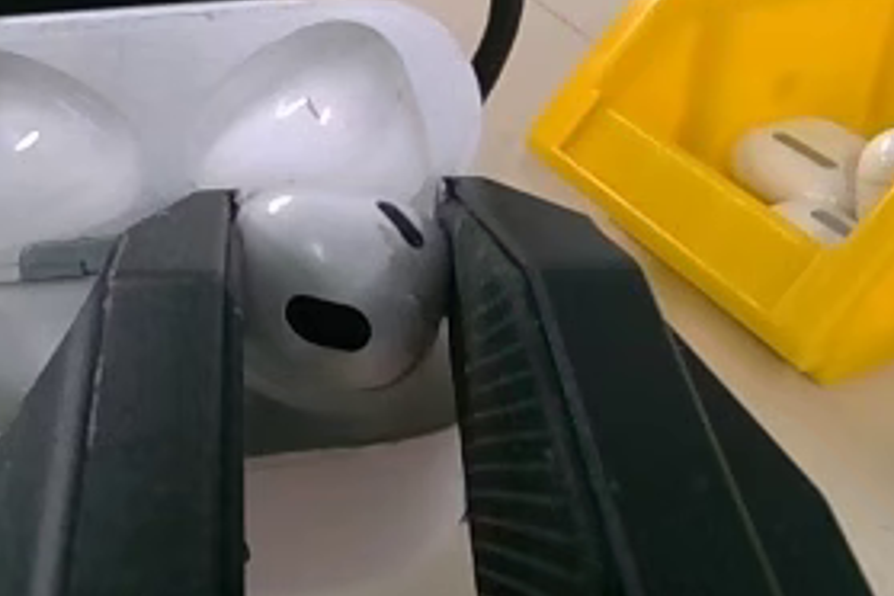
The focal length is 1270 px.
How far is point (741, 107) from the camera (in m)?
0.422
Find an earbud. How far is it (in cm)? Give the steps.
Location: (341, 270)
Edge pixels: (342, 193), (342, 389)
Apparent size = 389 − 193 = 196 px
Physical size ≈ 1.5 cm
Distance = focal length × physical size / apparent size = 1270 × 1.5 / 196 = 9.7 cm
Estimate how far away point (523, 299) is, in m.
0.076
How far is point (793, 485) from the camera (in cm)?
6.6
